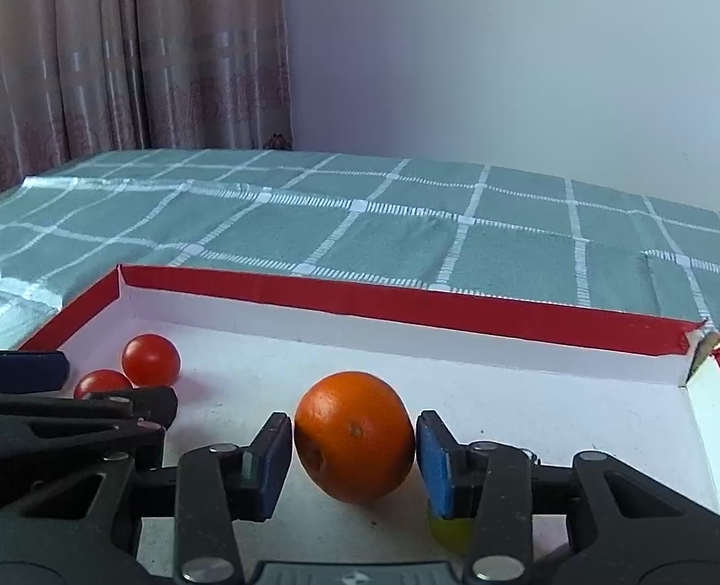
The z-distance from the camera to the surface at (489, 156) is 1038 mm.
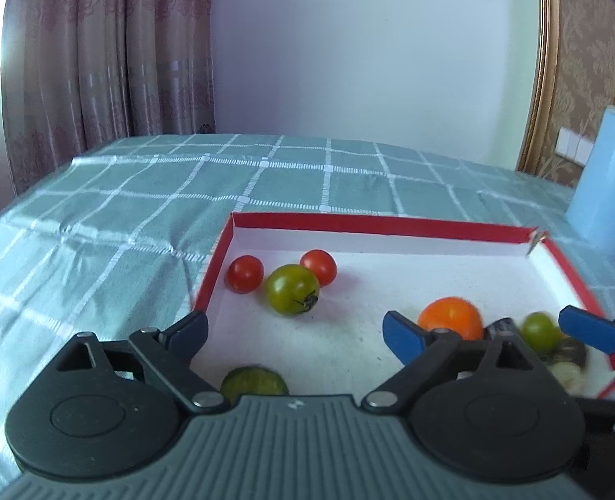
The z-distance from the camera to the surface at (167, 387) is 64 mm.
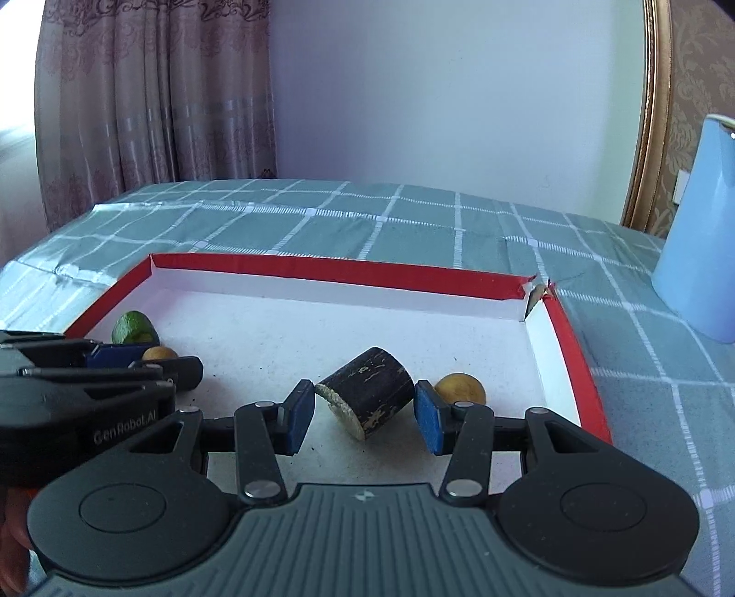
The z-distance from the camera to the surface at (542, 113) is 741 mm.
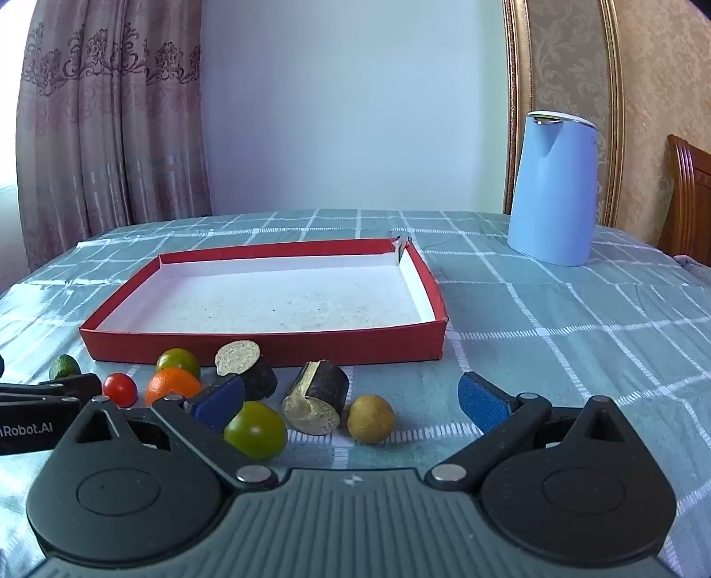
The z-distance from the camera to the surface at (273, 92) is 1091 mm.
